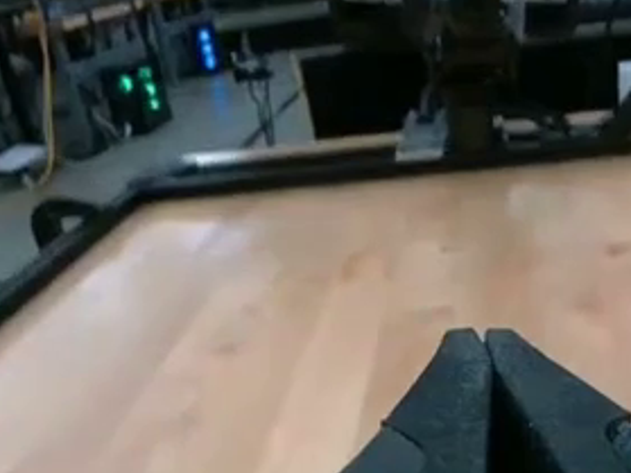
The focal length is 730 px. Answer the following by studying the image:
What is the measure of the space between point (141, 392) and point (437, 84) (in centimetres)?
42.5

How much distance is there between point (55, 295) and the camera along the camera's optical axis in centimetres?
64.7

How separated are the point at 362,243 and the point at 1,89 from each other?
4.59 metres

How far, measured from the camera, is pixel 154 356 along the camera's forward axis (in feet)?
1.70

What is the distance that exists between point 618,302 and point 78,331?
39.1cm

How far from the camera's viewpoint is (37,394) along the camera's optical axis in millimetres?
502

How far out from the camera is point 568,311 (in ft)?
1.51

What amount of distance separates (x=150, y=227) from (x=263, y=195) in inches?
4.64

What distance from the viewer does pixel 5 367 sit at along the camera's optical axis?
54.3cm

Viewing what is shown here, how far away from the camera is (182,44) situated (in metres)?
5.72

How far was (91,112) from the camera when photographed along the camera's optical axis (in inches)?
187.53

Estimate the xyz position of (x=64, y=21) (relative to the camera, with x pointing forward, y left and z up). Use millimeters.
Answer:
(4653, 1480, 1284)

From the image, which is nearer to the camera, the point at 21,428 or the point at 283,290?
the point at 21,428

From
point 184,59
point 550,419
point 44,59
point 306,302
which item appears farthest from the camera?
point 184,59

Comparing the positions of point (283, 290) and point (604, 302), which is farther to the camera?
point (283, 290)

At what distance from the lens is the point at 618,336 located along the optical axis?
42.1cm

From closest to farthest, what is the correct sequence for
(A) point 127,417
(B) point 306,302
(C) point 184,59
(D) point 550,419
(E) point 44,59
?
(D) point 550,419, (A) point 127,417, (B) point 306,302, (E) point 44,59, (C) point 184,59

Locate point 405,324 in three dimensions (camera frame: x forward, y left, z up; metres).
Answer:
(0.487, -0.061, -0.059)

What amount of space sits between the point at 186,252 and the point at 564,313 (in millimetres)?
354

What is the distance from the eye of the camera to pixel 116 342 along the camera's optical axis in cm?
54.6

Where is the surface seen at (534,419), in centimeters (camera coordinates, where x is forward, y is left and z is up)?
(7.6, -2.4, -2.0)

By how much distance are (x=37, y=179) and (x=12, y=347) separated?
4124 millimetres
